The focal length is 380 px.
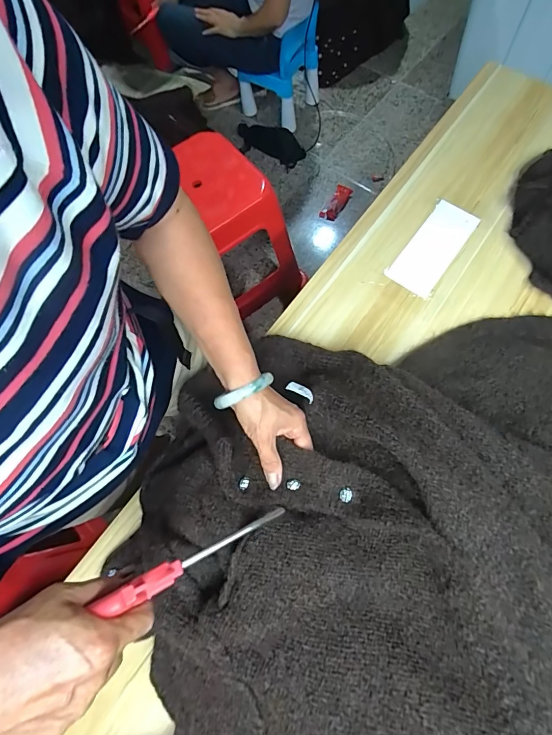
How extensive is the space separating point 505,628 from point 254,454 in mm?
284

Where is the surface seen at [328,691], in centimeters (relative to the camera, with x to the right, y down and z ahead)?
(4.9, 27.6, 36.1)

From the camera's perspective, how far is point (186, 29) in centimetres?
126.7

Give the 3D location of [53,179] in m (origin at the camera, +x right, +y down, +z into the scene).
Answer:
(-0.120, -0.105, 0.208)

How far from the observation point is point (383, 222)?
63.5cm

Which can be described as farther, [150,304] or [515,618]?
[150,304]

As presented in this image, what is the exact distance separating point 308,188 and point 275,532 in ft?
4.526

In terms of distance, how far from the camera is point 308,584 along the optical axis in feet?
1.293

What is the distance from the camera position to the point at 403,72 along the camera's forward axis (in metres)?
1.622

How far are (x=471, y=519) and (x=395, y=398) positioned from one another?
0.454 feet

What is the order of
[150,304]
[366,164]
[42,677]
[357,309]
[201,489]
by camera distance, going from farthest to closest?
[366,164], [357,309], [150,304], [201,489], [42,677]

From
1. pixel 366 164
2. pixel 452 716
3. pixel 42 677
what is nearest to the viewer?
pixel 42 677

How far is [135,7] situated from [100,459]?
195.0 cm

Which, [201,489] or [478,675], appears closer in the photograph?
[478,675]

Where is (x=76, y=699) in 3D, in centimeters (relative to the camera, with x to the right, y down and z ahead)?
(-12.9, 21.5, 28.8)

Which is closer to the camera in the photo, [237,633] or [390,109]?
[237,633]

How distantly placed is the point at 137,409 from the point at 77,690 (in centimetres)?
21.2

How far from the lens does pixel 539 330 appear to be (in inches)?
21.35

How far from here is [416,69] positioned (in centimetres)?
159.7

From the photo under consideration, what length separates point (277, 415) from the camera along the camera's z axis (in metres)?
0.420

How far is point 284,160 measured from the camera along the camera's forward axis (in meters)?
1.487

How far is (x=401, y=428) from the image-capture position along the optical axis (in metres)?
0.412

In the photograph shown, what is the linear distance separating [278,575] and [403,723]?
0.493 feet
